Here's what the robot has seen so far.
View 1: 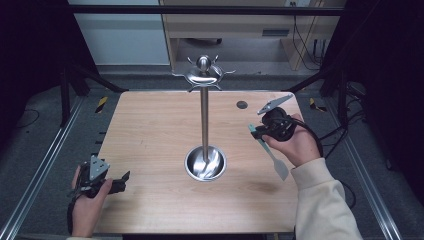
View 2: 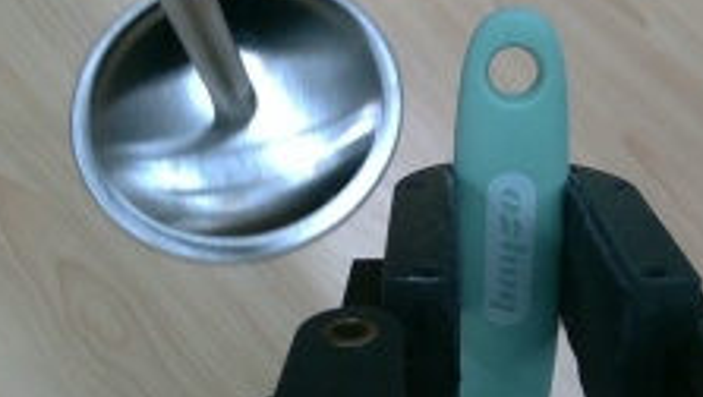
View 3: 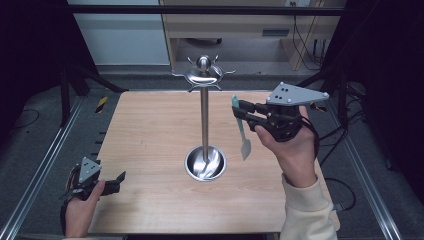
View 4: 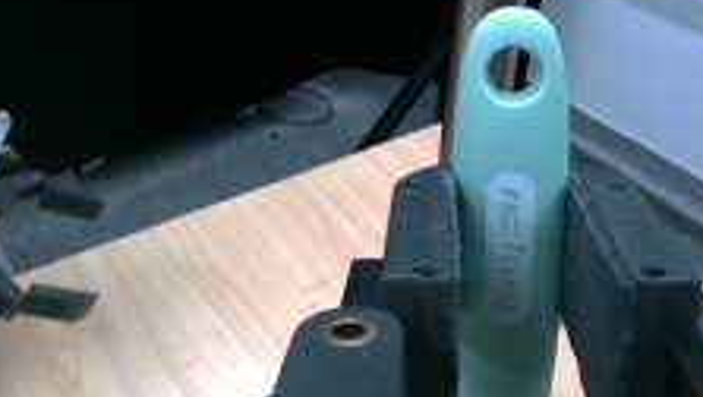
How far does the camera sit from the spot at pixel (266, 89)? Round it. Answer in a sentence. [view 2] The range from the camera to the spot at pixel (266, 89) is 13 in.
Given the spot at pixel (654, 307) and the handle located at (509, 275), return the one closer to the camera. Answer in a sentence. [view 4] From the camera's viewpoint, the closer of the spot at pixel (654, 307) and the handle located at (509, 275) is the spot at pixel (654, 307).
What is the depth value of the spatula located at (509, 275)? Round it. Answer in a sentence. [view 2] From the lens, the spatula located at (509, 275) is about 4 in away.
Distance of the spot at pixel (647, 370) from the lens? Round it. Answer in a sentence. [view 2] Measured from the camera, the spot at pixel (647, 370) is 3 in away.
